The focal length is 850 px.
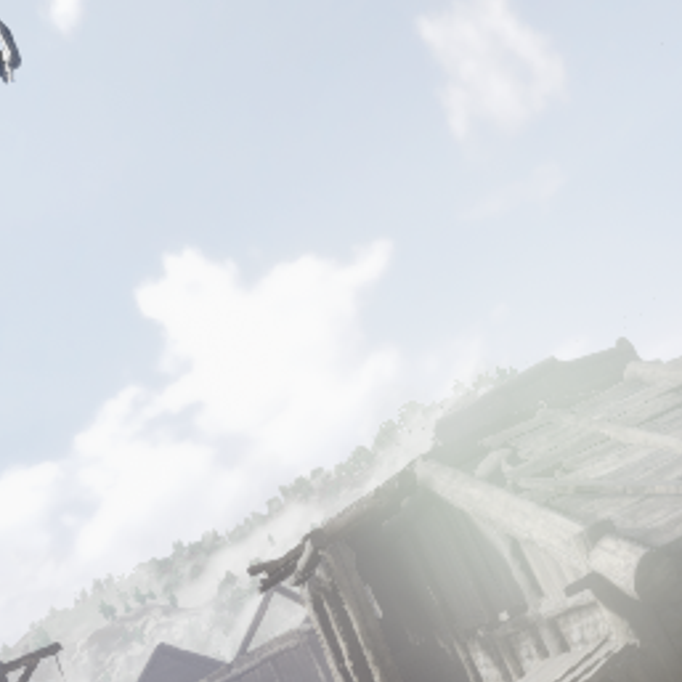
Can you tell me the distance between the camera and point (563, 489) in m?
11.6

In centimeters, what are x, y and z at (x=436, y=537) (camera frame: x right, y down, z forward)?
(187, 376, 1572)

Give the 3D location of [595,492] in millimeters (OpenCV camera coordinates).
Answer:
(3524, 2101, 11244)

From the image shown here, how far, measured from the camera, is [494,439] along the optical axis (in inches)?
597

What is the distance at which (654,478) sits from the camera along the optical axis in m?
11.2

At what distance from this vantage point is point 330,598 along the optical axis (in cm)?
1630

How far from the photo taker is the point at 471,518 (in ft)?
45.1

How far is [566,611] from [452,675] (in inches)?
277

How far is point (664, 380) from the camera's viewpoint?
1500cm

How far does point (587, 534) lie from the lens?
984 cm

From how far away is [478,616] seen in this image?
14856 mm

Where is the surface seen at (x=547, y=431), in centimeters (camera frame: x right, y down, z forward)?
(374, 165, 1476)

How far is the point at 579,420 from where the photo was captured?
569 inches
